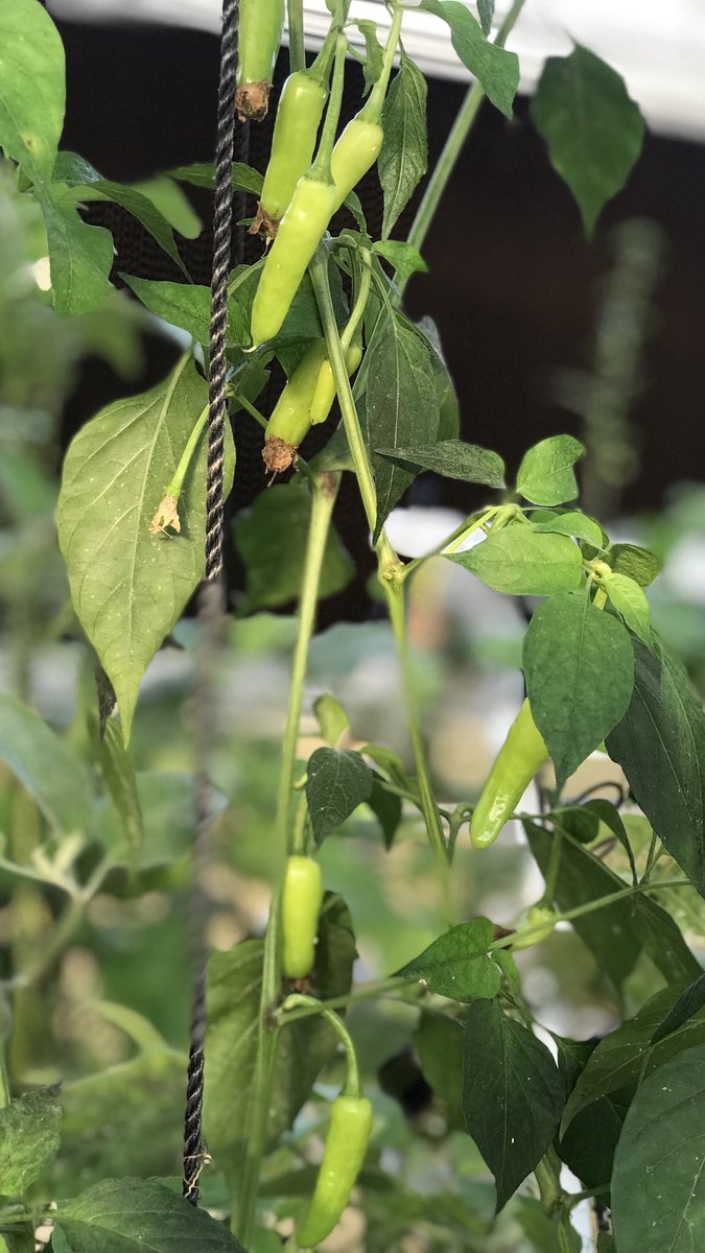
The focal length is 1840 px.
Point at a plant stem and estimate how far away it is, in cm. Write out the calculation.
Location: (385, 551)
Edge pixels: (320, 245), (445, 863)
Apparent span = sqrt((445 - 320)^2 + (863 - 245)^2) = 631 px
Real span ≈ 16.0 cm
Depth = focal length * real span / apparent span = 1840 * 16.0 / 631 = 46.7 cm
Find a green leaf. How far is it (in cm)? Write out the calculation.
Location: (122, 518)
Edge pixels: (125, 739), (186, 359)
Apparent span = sqrt((186 - 125)^2 + (739 - 359)^2) = 385 px
Real span ≈ 10.1 cm
Depth = focal length * real span / apparent span = 1840 * 10.1 / 385 = 48.3 cm
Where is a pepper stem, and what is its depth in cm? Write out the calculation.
Location: (331, 114)
Edge pixels: (322, 182), (342, 31)
Apparent span = sqrt((342 - 322)^2 + (182 - 31)^2) = 152 px
Real span ≈ 3.6 cm
Depth = focal length * real span / apparent span = 1840 * 3.6 / 152 = 43.6 cm
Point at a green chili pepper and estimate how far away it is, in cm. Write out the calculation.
Location: (291, 255)
Edge pixels: (254, 346), (320, 180)
Apparent span = sqrt((320 - 254)^2 + (346 - 180)^2) = 179 px
Real span ≈ 4.3 cm
Depth = focal length * real span / apparent span = 1840 * 4.3 / 179 = 44.2 cm
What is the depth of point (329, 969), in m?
0.60
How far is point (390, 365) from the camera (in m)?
0.48
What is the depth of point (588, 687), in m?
0.41
